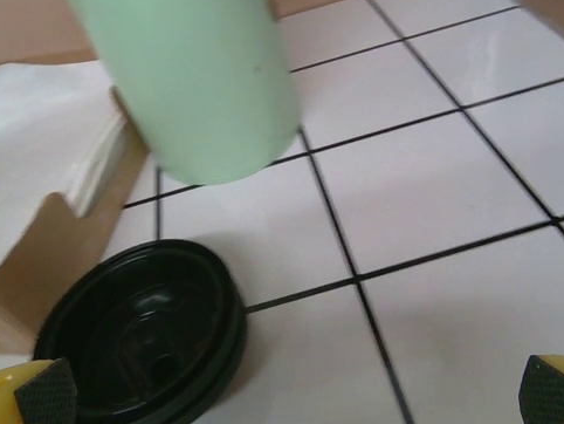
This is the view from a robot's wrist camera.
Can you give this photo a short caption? Black lid and green container on tiles
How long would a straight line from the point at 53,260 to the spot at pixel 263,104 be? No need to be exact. About 139 millimetres.
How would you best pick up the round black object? Grip it gently by its rim
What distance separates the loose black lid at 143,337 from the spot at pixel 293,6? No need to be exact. About 375 millimetres.
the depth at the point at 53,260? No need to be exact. About 225 millimetres.
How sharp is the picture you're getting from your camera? It's a bit soft and grainy, but the main objects are still clear.
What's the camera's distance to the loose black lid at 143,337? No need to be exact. About 202 millimetres.
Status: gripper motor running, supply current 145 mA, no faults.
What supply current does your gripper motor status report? The status reports a supply current of 145 mA.
